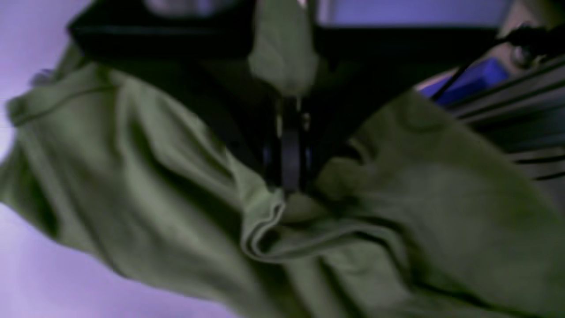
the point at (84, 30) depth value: 38 mm
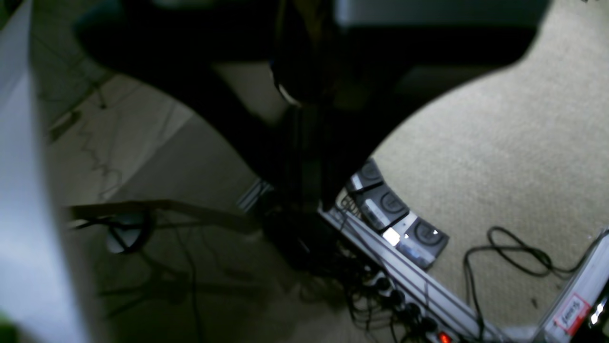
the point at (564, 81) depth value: 740 mm
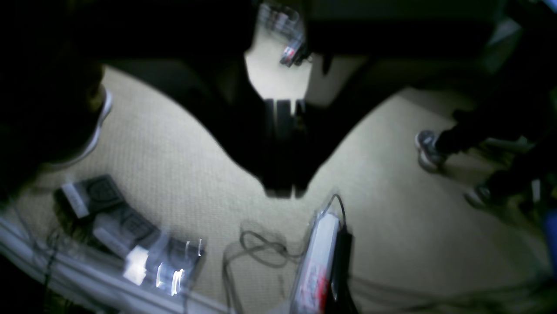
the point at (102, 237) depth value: 493 mm
